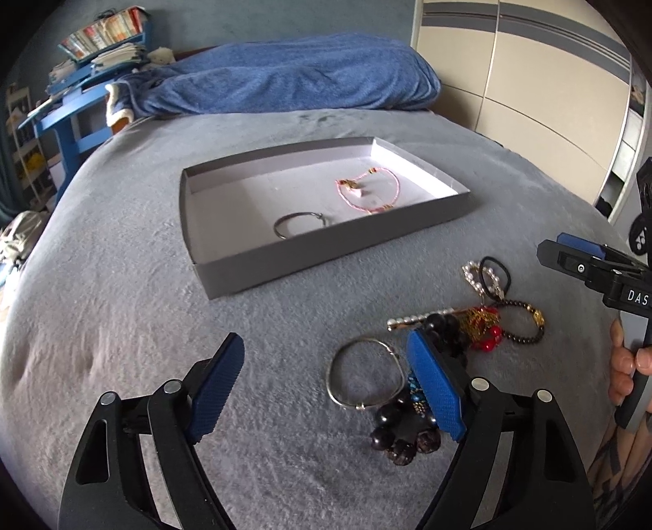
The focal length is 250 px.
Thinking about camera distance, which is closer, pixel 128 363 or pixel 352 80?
pixel 128 363

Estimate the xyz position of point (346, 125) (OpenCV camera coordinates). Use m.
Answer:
(0.051, -0.353, 0.543)

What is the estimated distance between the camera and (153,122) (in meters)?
0.60

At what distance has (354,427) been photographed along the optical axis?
115mm

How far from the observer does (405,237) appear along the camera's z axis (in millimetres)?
234

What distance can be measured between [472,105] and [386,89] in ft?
2.83

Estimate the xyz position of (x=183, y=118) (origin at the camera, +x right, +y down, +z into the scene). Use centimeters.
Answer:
(-50.0, -53.1, 65.9)

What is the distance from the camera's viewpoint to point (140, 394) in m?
0.11

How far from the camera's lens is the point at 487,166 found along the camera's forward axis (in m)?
0.46

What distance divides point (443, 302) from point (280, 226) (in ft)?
0.52

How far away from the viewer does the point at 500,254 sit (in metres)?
0.23

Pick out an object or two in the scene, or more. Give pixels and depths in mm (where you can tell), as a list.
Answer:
- box (326, 261): 203 mm
- pink cord bracelet (369, 192)

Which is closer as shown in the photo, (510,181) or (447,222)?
(447,222)

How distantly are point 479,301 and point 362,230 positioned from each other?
0.12m

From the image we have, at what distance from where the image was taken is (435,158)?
0.44 meters

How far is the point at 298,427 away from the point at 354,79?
1.08 metres

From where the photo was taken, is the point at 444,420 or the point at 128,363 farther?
the point at 128,363

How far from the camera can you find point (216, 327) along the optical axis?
0.503 ft
